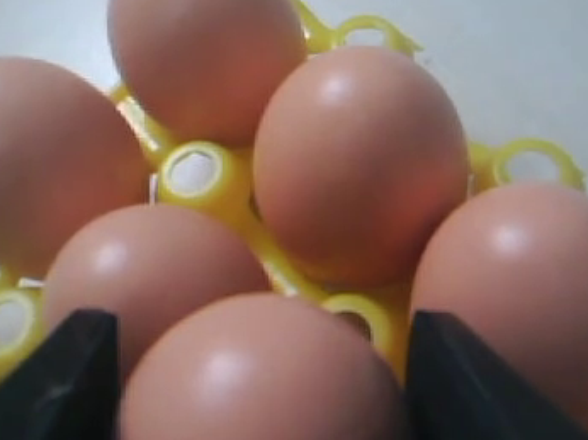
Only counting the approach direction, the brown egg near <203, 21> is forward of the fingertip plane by 7 centimetres.
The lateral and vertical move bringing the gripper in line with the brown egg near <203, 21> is 1 centimetre left and 4 centimetres up.
